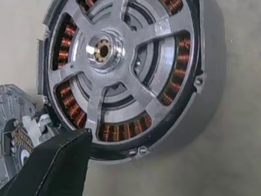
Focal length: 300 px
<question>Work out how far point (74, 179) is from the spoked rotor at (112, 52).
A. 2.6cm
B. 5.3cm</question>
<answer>B.</answer>
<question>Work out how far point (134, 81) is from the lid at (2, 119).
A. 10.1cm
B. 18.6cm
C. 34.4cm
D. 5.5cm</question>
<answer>A.</answer>
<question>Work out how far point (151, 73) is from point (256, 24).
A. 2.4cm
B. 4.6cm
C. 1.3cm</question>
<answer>B.</answer>
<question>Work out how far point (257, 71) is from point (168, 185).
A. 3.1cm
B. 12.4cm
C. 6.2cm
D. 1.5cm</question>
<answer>C.</answer>
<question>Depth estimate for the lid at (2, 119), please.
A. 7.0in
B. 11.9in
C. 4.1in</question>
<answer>A.</answer>
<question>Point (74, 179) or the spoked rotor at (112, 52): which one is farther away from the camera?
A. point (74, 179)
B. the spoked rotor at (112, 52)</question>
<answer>B.</answer>
